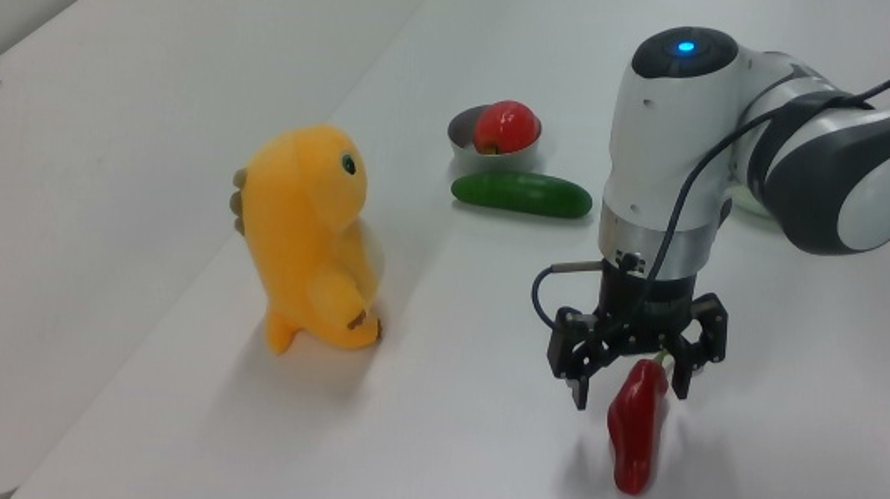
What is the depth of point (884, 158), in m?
0.66
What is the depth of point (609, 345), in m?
0.85
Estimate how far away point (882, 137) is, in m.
0.66
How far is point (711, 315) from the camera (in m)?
0.85
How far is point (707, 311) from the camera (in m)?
0.85
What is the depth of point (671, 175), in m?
0.71
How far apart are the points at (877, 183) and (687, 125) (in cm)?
12.6
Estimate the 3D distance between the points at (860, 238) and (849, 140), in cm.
6.6
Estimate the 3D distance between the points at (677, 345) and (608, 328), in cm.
6.5
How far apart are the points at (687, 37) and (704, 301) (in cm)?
25.5
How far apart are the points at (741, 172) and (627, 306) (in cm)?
14.0
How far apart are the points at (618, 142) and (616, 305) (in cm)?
14.8
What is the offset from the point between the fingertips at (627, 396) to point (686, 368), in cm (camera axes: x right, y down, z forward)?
4.7, -2.9, -2.1
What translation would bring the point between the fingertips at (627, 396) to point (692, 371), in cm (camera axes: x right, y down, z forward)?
5.3, -2.5, -1.7
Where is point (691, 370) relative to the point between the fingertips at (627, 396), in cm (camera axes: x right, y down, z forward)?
5.0, -2.8, -2.6
